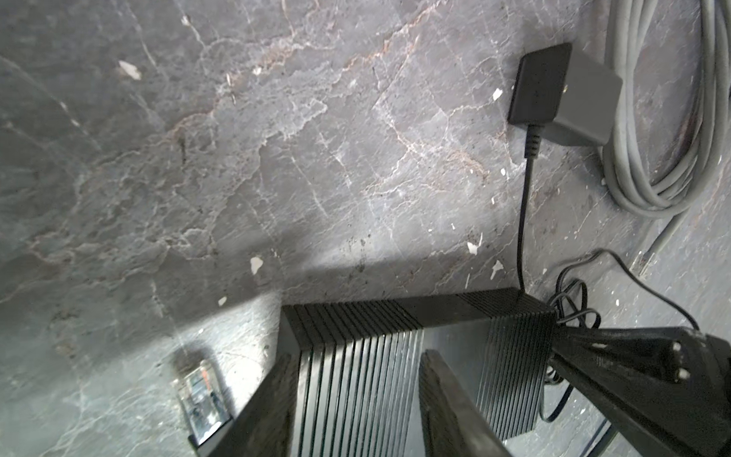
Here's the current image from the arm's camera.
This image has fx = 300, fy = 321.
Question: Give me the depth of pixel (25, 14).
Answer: 7.1 cm

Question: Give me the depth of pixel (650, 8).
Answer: 15.6 cm

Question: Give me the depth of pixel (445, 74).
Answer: 13.3 cm

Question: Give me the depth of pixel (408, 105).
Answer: 12.8 cm

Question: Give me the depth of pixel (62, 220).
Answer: 8.4 cm

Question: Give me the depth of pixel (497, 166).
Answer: 16.0 cm

